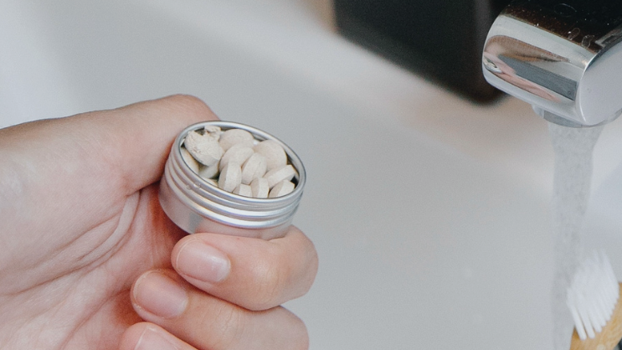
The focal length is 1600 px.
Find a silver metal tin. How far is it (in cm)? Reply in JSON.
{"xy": [223, 205], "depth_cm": 46.2}
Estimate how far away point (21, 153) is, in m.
0.496
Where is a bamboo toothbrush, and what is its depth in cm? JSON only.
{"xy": [585, 349], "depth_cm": 47.1}
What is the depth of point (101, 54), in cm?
65.8
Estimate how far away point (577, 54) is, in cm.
43.3
